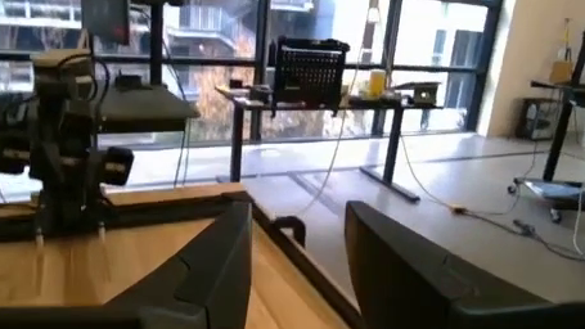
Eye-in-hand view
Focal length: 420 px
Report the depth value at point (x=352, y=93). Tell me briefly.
About 9.8 feet.
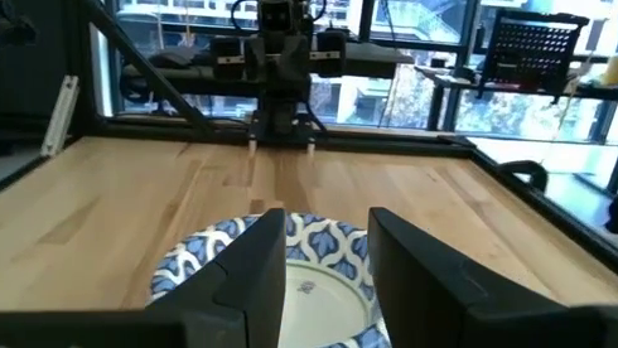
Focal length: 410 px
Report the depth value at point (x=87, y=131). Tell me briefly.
About 2.3 feet.
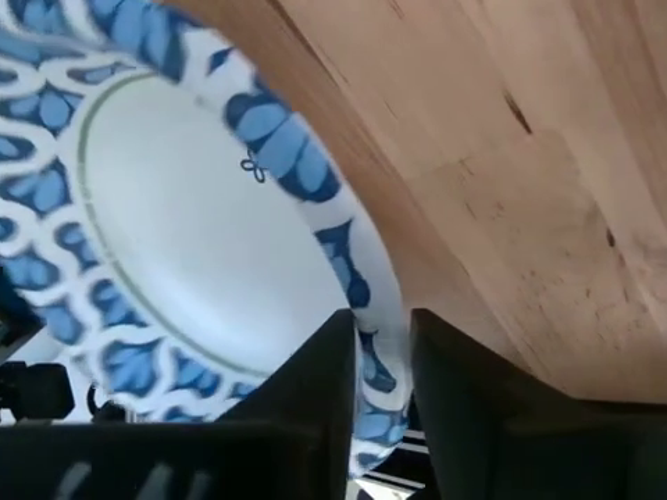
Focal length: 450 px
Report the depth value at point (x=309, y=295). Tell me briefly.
About 0.5 feet.
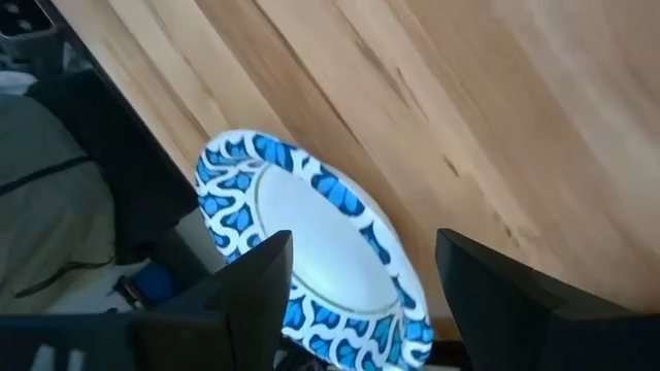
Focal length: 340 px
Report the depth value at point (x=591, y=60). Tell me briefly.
About 0.4 feet.
